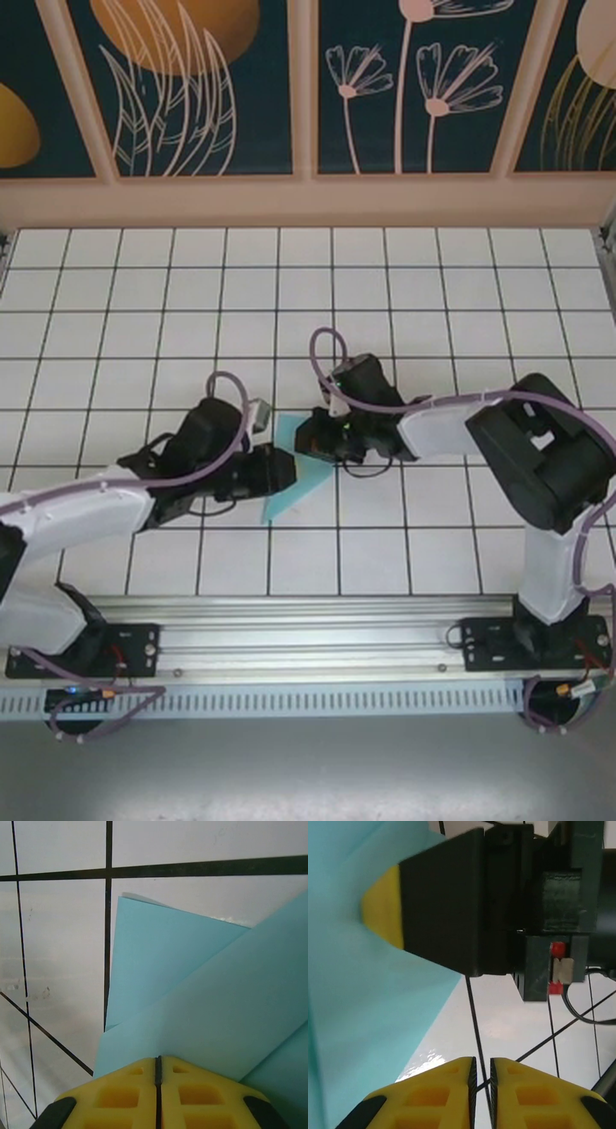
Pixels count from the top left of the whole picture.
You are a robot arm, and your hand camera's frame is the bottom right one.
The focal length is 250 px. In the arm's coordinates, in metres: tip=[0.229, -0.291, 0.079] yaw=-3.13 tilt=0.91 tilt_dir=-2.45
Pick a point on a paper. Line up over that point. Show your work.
Paper: pixel (352, 1013)
Where the gripper would land: (394, 1042)
Gap right in the picture ~ -0.023 m
Gap up in the picture ~ 0.017 m
Picture right, in the arm's axes = (cos(yaw), sin(yaw)) = (cos(-3.13), sin(-3.13)) = (-1.000, -0.012)
Picture up, in the arm's axes = (-sin(yaw), cos(yaw)) = (0.012, -1.000)
Move = gap right * picture right + gap up * picture up = -0.023 * (-1.000, -0.012) + 0.017 * (0.012, -1.000) = (0.023, -0.017) m
Target = tip + move = (0.229, -0.291) + (0.023, -0.017) = (0.252, -0.308) m
Length of the move = sqrt(0.023**2 + (-0.017)**2) = 0.029 m
Lined up before the move (within 0.02 m)? 0.029 >= 0.02, so no
